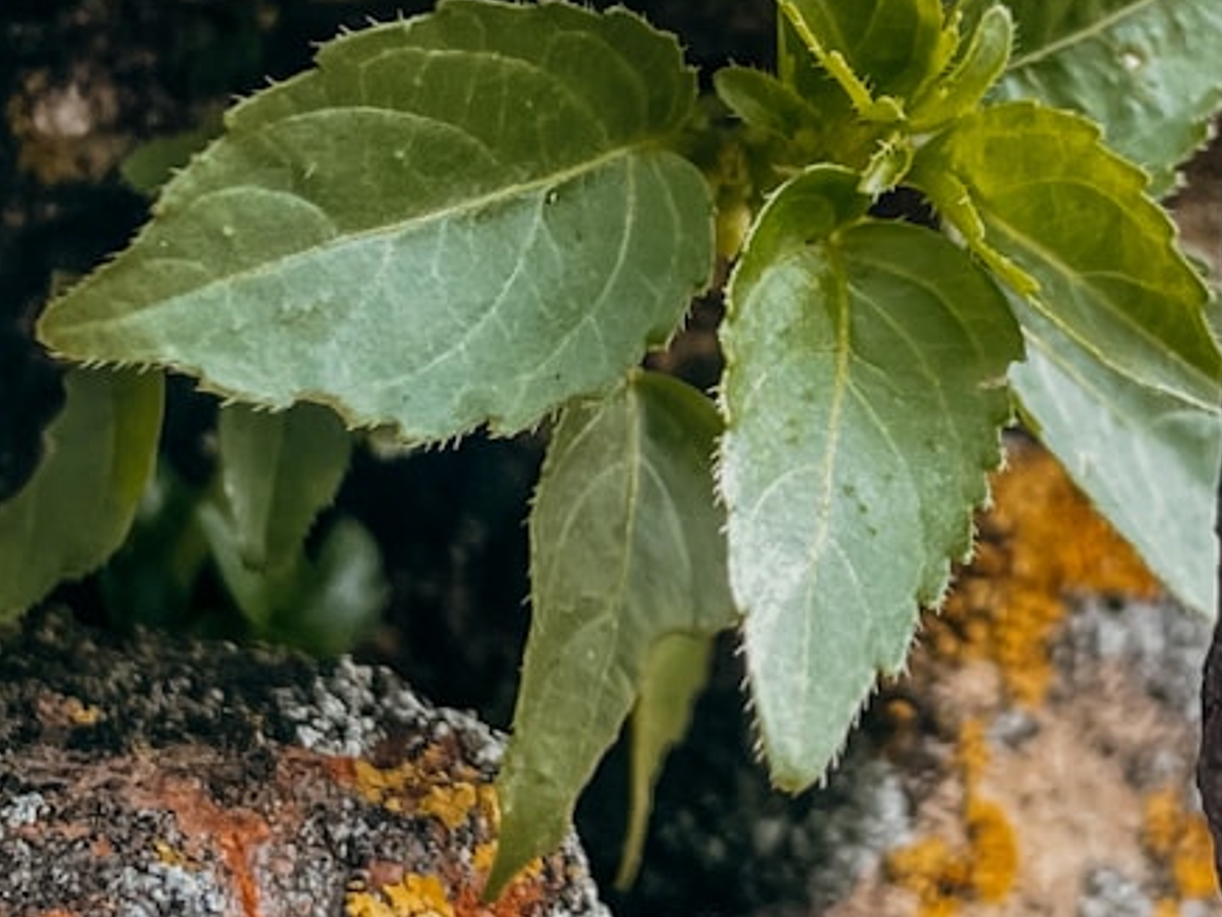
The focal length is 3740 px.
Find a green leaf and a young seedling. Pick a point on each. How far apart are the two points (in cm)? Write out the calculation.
Green leaf: at (426, 227), depth ≈ 27.0 cm
Young seedling: at (613, 230), depth ≈ 27.8 cm
Offset in the image plane ≈ 1.3 cm
Depth offset = 27.8 − 27.0 = 0.8 cm
Distance = √(offset in the image plane² + depth offset²) = √(1.3² + 0.8²) = 1.5 cm
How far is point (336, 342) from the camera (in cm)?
26.4
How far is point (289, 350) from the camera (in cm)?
26.3
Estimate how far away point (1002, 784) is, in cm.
35.0
